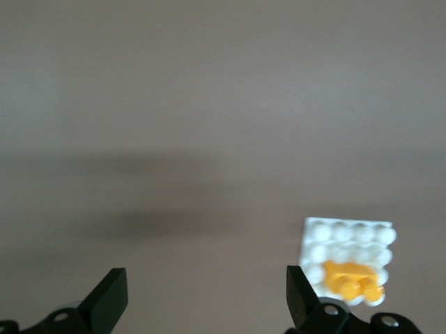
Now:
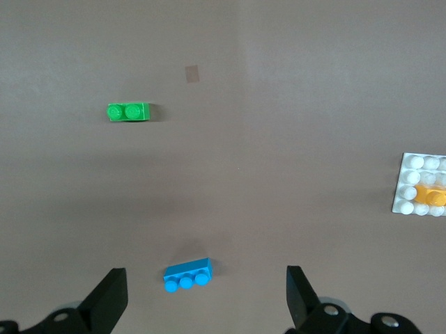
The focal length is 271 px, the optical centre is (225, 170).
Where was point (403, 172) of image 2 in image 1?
[305, 245]
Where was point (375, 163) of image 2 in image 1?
[268, 233]
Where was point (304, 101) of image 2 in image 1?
[156, 146]
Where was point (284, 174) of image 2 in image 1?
[136, 249]
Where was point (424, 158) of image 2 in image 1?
[333, 226]
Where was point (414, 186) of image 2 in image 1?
[322, 265]
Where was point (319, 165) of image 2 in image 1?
[186, 236]
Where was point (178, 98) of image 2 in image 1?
out of view
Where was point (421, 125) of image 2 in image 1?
[327, 180]
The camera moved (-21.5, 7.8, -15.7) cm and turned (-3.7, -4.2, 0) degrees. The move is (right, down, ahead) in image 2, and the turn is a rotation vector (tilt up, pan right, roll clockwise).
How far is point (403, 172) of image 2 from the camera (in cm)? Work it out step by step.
In image 1: (305, 245)
Lens distortion: small
With the camera's turn undone = (305, 245) rotated by (3.7, 4.2, 0) degrees = (326, 228)
Parallax in x = 326 − 403 = -77 px
Pixels from centre = 326 − 225 = 101 px
Depth = (focal length × move right − pixels from centre × move ahead) / parallax = (271 × (-21.5) − 101 × (-15.7)) / (-77) = (-5826.5 − (-1585.7)) / (-77) = -4240.8 / (-77) = 55.1 cm
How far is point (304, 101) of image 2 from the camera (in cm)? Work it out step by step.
In image 1: (156, 146)
Lens distortion: small
With the camera's turn undone = (156, 146) rotated by (3.7, 4.2, 0) degrees = (176, 129)
Parallax in x = 176 − 304 = -128 px
Pixels from centre = 176 − 225 = -49 px
Depth = (focal length × move right − pixels from centre × move ahead) / parallax = (271 × (-21.5) − (-49) × (-15.7)) / (-128) = (-5826.5 − 769.3) / (-128) = -6595.8 / (-128) = 51.5 cm
